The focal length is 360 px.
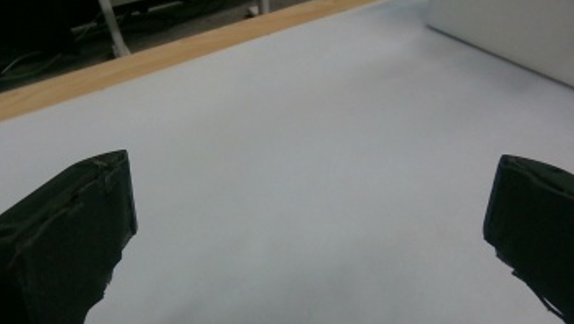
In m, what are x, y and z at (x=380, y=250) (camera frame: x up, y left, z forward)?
(-0.055, -0.057, 0.222)

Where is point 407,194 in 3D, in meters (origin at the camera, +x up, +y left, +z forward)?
(-0.023, -0.084, 0.252)

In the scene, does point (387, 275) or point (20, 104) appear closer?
point (387, 275)

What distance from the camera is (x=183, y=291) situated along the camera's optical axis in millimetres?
205

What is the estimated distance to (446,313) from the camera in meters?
0.195

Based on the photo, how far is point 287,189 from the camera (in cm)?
25.7

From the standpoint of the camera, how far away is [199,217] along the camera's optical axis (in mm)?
241

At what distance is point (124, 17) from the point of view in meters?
1.975

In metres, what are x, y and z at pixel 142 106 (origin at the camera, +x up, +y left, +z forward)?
(0.053, 0.137, 0.332)

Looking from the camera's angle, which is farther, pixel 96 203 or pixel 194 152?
pixel 194 152

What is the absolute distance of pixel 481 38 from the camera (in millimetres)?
383

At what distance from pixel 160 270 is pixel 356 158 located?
0.524 feet

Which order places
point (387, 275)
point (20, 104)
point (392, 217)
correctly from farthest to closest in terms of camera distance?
1. point (20, 104)
2. point (392, 217)
3. point (387, 275)

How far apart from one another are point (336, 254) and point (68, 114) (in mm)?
275

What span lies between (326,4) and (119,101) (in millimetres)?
354

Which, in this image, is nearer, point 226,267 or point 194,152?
point 226,267

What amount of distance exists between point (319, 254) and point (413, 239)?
0.198 ft

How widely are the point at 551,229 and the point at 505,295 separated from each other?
0.505 feet

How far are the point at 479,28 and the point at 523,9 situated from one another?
0.047m

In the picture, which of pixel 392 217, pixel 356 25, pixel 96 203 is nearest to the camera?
pixel 96 203

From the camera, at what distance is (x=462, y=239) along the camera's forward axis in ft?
0.745

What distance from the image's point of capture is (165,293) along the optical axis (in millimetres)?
204

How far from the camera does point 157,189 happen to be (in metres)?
0.258
